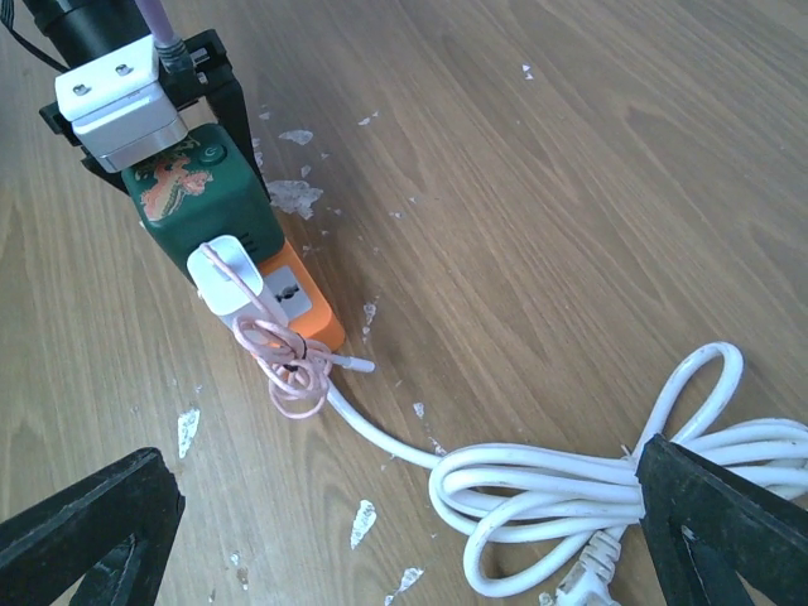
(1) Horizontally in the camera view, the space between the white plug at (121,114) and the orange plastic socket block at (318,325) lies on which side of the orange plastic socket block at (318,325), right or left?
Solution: left
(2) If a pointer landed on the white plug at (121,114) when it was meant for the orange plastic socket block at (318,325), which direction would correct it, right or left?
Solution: right
